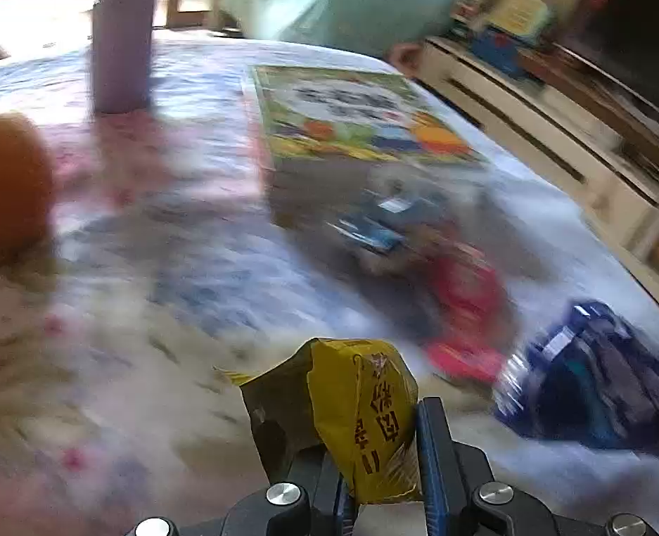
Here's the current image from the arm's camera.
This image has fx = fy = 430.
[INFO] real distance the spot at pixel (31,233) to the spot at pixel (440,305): 22.3 centimetres.
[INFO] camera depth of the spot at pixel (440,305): 21.8 centimetres.
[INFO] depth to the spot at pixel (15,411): 13.5 centimetres.
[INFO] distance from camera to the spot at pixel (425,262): 22.4 centimetres.
